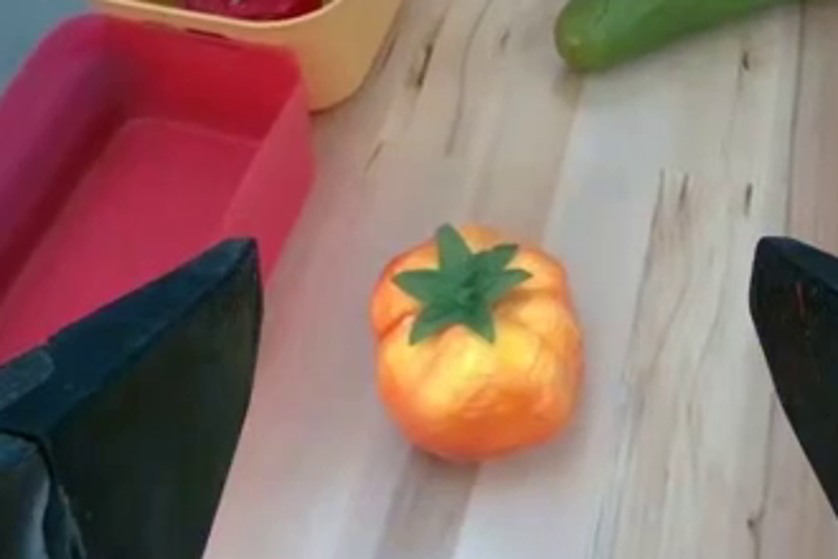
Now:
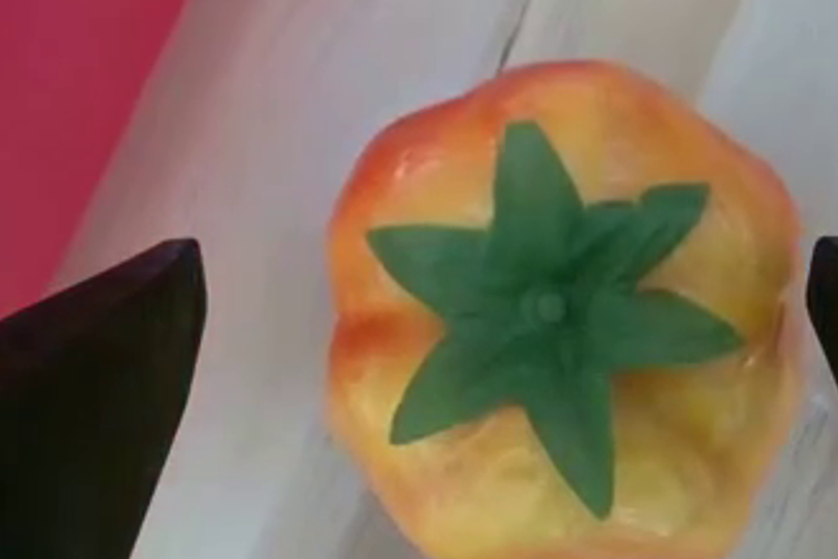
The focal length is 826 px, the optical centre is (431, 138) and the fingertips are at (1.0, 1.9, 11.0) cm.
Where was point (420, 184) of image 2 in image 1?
[409, 261]
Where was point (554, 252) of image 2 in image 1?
[465, 274]
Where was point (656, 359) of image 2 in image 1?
[506, 288]
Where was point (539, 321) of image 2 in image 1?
[461, 295]
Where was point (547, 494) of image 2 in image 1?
[477, 355]
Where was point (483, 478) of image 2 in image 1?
[448, 357]
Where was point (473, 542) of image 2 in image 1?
[449, 387]
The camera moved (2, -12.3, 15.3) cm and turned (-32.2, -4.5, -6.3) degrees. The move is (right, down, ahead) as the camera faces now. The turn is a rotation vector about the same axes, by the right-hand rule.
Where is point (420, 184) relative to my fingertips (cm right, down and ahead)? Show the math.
In image 1: (409, 261)
Lens distortion: small
Without the rotation = (409, 261) rotated by (32.2, 4.5, 6.3) degrees = (490, -224)
Disparity in y = -224 − 184 = -408 px
Pixels from centre = -224 − 138 = -362 px
Depth = (focal length × move down − pixels from centre × move ahead) / disparity = (826 × (-12.3) − (-362) × 15.3) / (-408) = (-10159.8 − (-5538.6)) / (-408) = -4621.2 / (-408) = 11.3 cm
Right of the camera = (x − centre x) × depth / focal length = (420 − 431) × 11.3 / 826 = -0.2 cm
Down from the camera = (y − centre y) × depth / focal length = (184 − 138) × 11.3 / 826 = 0.6 cm
From the fingertips = (right, down, depth) − fingertips = (-0.2, 0.6, 11.3) − (1.0, 1.9, 11.0) = (-1.2, -1.3, 0.3) cm
Would the fingertips close on that exact spot? maybe
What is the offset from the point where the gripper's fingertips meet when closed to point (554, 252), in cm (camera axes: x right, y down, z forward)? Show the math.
In image 1: (465, 274)
Lens distortion: small
Without the rotation = (465, 274) rotated by (32.2, 4.5, 6.3) degrees = (548, -203)
Disparity in y = -203 − 252 = -455 px
Pixels from centre = -203 − 138 = -341 px
Depth = (focal length × move down − pixels from centre × move ahead) / disparity = (826 × (-12.3) − (-341) × 15.3) / (-455) = (-10159.8 − (-5217.3)) / (-455) = -4942.5 / (-455) = 10.9 cm
Right of the camera = (x − centre x) × depth / focal length = (554 − 431) × 10.9 / 826 = 1.6 cm
Down from the camera = (y − centre y) × depth / focal length = (252 − 138) × 10.9 / 826 = 1.5 cm
From the fingertips = (right, down, depth) − fingertips = (1.6, 1.5, 10.9) − (1.0, 1.9, 11.0) = (0.6, -0.4, -0.1) cm
Would the fingertips close on that exact spot? yes
